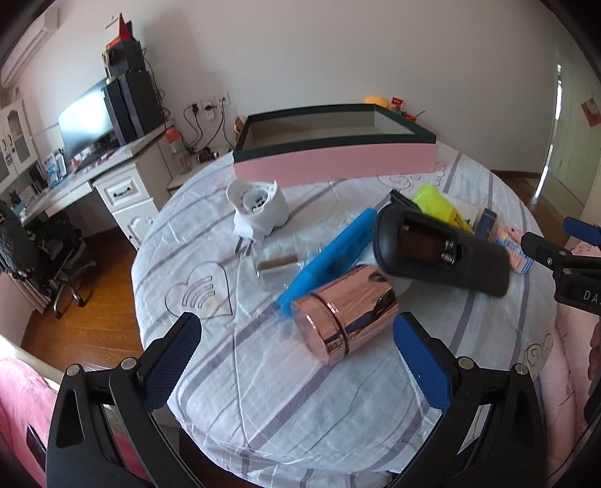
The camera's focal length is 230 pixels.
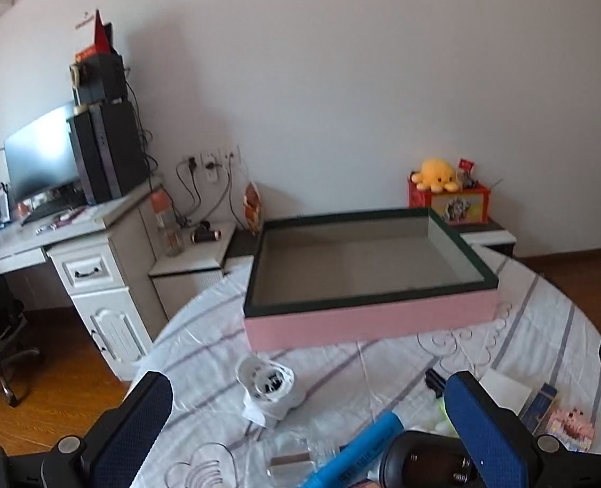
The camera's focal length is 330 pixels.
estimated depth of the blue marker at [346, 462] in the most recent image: 19.0 cm
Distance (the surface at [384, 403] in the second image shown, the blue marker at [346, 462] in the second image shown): 8.5 cm
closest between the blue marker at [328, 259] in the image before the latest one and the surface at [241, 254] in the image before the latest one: the blue marker at [328, 259] in the image before the latest one
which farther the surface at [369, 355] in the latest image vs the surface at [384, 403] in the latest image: the surface at [369, 355] in the latest image
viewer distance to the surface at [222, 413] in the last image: 26.8 cm
